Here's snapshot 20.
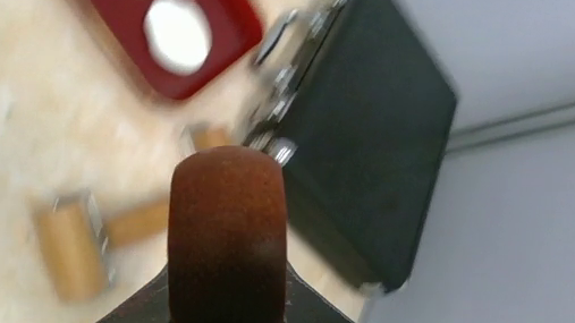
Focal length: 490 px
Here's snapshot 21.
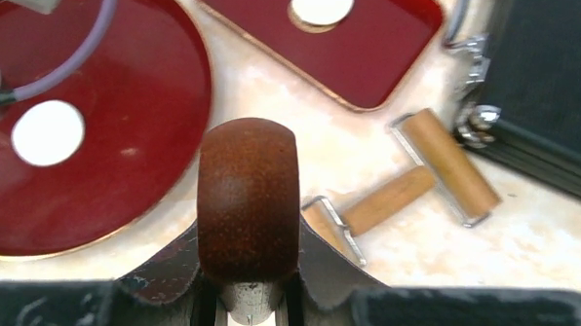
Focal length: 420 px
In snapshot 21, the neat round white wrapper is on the left.
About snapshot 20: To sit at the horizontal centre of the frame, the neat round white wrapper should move right.
